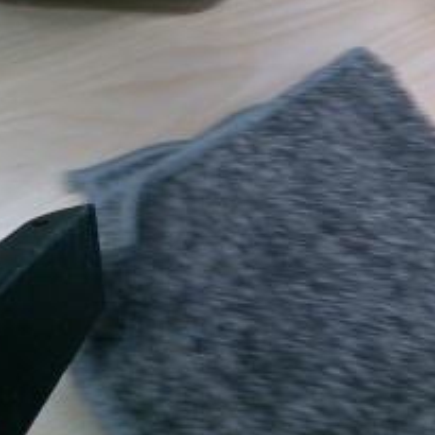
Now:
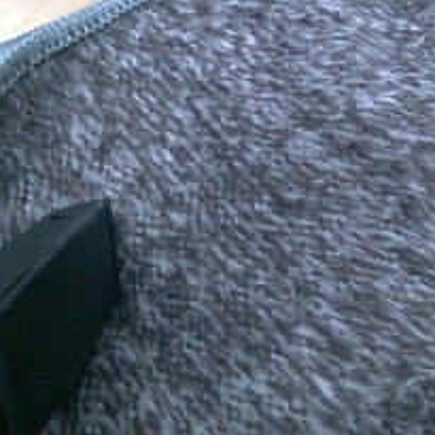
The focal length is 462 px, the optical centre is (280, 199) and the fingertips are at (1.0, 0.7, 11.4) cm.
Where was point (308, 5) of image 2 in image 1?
[326, 149]
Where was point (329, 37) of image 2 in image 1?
[341, 172]
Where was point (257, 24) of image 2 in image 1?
[292, 161]
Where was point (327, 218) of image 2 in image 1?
[346, 295]
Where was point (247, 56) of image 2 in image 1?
[286, 183]
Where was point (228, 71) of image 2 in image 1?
[274, 193]
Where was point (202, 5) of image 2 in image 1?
[256, 147]
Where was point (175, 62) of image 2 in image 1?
[238, 185]
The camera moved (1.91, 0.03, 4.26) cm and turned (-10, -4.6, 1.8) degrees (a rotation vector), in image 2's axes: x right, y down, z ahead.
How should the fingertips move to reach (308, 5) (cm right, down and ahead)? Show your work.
In image 1: (326, 149)
Lens distortion: small
With the camera's turn undone = (326, 149) rotated by (10, 4.6, -1.8) degrees = (363, 62)
Parallax in y = 62 - 5 = 57 px
Pixels from centre = 62 - 199 = -137 px
Depth = (focal length * move down - pixels from centre * move ahead) / parallax = (462 * 0.03 - (-137) * 4.26) / 57 = (13.86 - (-583.62)) / 57 = 597.48 / 57 = 10.5 cm
Right of the camera = (x - centre x) * depth / focal length = (308 - 280) * 10.5 / 462 = 0.6 cm
Down from the camera = (y - centre y) * depth / focal length = (5 - 199) * 10.5 / 462 = -4.4 cm
From the fingertips = (right, down, depth) - fingertips = (0.6, -4.4, 10.5) - (1.0, 0.7, 11.4) = (-0.4, -5.1, -0.9) cm
Between the fingers? no
